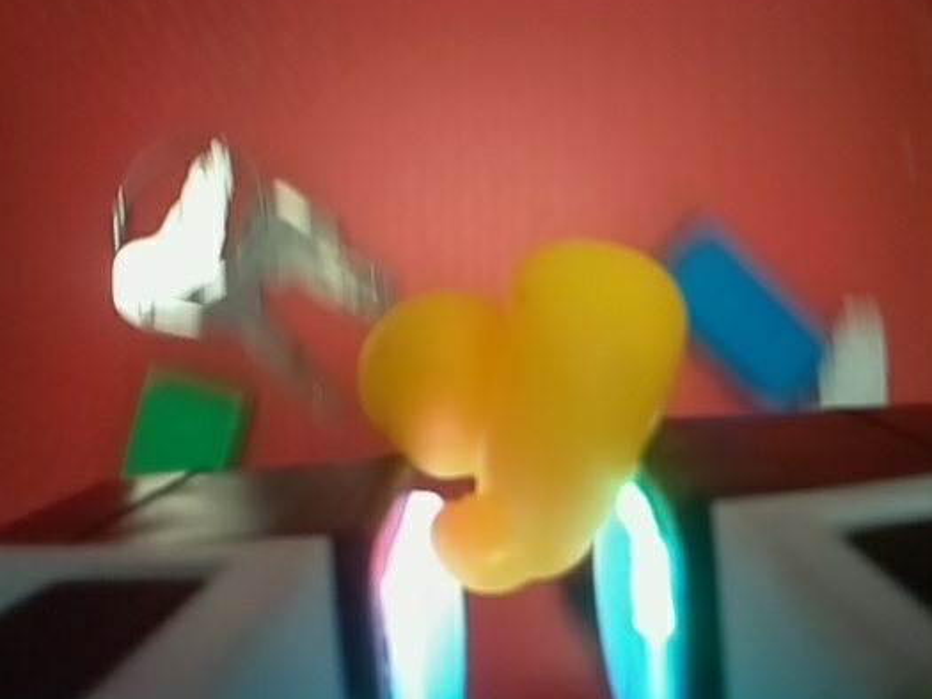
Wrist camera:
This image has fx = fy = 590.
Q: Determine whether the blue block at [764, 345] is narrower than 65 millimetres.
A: yes
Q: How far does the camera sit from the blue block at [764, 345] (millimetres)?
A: about 205 millimetres
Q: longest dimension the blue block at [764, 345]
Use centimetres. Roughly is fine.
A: about 7 centimetres
